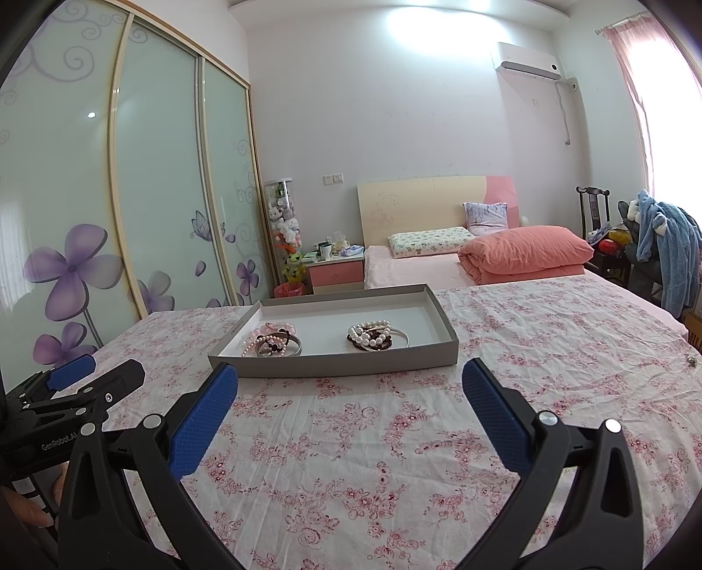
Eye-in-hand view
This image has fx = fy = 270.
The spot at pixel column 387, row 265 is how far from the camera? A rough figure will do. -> 1.8 metres
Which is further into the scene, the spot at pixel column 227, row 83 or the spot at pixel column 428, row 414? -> The spot at pixel column 227, row 83
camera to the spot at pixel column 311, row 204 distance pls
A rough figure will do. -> 2.3 metres
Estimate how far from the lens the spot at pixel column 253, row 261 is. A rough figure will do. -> 2.1 metres
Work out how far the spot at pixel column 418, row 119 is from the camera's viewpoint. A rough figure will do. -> 2.0 metres
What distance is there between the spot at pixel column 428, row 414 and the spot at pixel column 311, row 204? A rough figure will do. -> 2.3 metres
